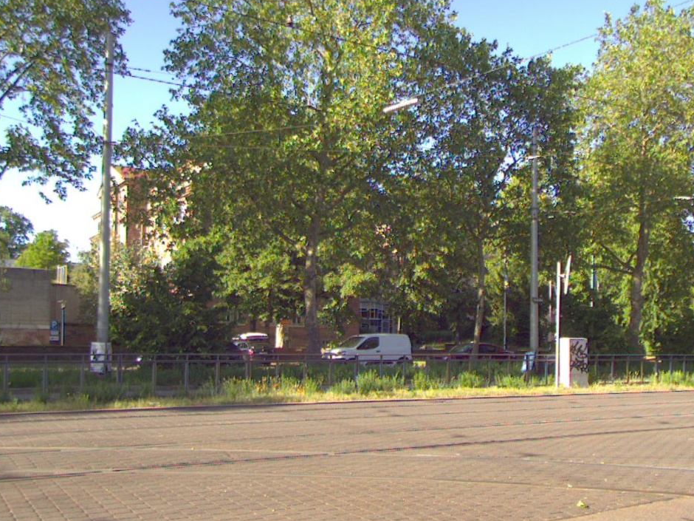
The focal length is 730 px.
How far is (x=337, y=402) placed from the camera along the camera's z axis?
45.2 ft

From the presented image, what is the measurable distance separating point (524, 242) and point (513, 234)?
2576 mm

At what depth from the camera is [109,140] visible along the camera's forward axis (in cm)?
2703

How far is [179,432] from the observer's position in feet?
30.6

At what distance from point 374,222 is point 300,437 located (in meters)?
24.8

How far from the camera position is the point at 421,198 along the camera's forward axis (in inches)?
1464

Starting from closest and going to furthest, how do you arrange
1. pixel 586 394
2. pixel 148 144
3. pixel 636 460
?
pixel 636 460 → pixel 586 394 → pixel 148 144

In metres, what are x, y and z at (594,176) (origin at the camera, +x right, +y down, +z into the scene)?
(14.10, -4.55, 42.70)

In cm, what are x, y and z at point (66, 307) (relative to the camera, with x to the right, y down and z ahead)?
(-2563, 418, 6512)

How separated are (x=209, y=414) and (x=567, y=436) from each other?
17.8ft

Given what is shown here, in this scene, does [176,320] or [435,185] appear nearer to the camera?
[176,320]

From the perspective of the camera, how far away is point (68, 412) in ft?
36.9

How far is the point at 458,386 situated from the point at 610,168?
26.7 metres

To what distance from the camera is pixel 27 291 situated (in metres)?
57.9

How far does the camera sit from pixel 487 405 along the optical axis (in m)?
13.6

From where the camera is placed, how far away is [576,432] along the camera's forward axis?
10.3 metres

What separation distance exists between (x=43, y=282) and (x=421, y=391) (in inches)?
1970

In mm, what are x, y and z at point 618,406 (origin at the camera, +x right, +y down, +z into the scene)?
(5307, 2761, 14403)

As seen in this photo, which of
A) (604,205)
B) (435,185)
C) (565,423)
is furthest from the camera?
(604,205)

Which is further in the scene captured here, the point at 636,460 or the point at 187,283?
the point at 187,283

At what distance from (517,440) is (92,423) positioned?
592 centimetres

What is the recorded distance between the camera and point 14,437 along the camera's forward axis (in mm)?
8697

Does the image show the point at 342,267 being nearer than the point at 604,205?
No
